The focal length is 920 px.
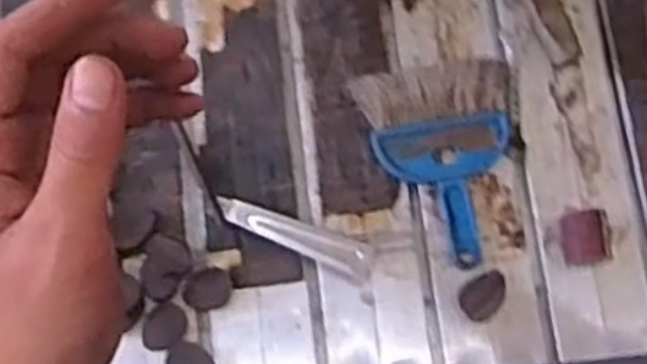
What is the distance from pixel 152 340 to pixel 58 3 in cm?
54.9

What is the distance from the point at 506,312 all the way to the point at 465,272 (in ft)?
0.162

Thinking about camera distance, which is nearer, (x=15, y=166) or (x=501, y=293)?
(x=15, y=166)

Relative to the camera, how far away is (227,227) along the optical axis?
805mm

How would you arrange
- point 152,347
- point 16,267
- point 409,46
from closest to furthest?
point 16,267
point 152,347
point 409,46

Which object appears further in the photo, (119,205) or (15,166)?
(119,205)

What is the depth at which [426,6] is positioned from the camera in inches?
34.49

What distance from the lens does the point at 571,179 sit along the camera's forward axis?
0.847 metres

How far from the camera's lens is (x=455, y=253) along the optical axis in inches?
32.36

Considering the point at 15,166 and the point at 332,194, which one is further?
the point at 332,194

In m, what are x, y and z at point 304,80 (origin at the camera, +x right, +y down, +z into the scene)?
(-0.018, -0.096, 0.859)

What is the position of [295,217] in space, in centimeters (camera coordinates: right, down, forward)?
(-2.6, 3.2, 82.9)

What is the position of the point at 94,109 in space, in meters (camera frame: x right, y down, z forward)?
(-0.068, -0.022, 0.268)

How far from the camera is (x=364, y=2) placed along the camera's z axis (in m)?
0.875

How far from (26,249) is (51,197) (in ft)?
0.056

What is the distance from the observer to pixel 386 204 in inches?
32.74

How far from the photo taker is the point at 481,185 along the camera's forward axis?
2.746 ft

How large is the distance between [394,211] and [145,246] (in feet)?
0.738

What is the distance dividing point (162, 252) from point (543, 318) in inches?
13.37

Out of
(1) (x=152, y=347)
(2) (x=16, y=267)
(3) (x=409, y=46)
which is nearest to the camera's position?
(2) (x=16, y=267)

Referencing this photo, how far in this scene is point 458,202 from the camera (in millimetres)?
831

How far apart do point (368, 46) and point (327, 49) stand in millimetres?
40

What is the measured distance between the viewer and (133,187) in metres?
0.819
